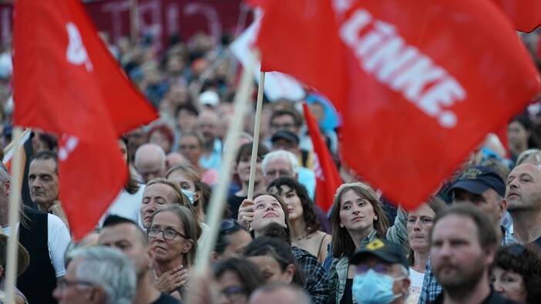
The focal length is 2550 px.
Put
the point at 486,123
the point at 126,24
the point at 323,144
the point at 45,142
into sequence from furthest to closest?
1. the point at 126,24
2. the point at 45,142
3. the point at 323,144
4. the point at 486,123

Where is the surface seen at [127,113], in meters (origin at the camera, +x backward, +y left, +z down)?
(-15.18, 0.85, -0.23)

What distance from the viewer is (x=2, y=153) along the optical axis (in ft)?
71.4

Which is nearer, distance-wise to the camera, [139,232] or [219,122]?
[139,232]

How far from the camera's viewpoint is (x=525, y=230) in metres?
17.7

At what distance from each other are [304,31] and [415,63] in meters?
0.71

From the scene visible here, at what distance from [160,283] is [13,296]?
252cm

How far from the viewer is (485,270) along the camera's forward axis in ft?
40.3

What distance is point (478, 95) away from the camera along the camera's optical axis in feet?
41.6

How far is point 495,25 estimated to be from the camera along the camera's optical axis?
13031mm

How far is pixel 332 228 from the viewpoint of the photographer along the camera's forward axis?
60.7ft

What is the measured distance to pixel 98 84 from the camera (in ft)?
49.5

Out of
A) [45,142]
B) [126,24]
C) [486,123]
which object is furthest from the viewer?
[126,24]

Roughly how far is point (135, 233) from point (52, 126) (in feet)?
2.97

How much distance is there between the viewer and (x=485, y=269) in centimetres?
1226

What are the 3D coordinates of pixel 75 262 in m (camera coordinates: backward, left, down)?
(-12.84, 0.98, 0.55)

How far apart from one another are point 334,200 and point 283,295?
283 inches

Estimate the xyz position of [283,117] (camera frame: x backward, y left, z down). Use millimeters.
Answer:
(-27797, -147, -377)

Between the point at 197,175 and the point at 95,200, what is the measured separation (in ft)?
23.8

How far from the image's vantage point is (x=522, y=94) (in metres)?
12.7

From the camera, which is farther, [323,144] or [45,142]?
[45,142]

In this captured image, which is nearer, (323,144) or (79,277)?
(79,277)

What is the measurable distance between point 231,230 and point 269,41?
3168 millimetres
